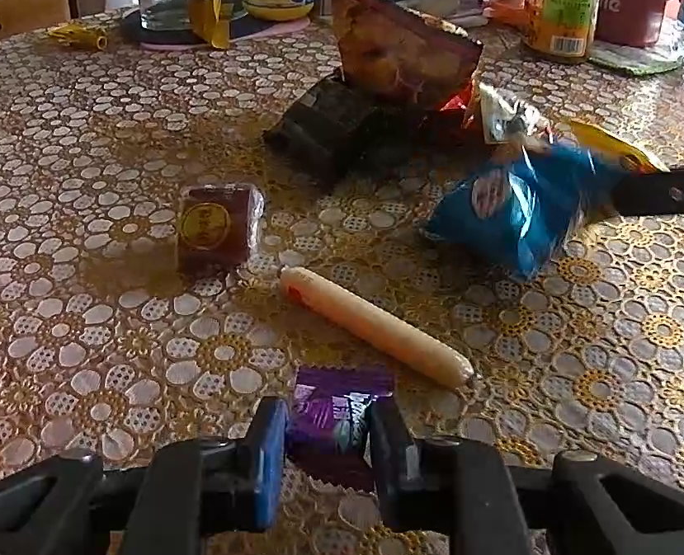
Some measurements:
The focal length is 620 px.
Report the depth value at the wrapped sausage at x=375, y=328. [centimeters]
approx. 21.2 centimeters

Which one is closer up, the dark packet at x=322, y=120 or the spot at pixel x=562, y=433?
the spot at pixel x=562, y=433

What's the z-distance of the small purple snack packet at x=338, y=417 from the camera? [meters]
approx. 0.134 meters

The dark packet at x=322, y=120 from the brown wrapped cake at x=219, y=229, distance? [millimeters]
approx. 95 millimeters

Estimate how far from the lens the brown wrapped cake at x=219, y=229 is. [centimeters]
approx. 22.9 centimeters

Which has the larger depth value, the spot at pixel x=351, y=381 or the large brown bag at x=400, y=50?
the large brown bag at x=400, y=50

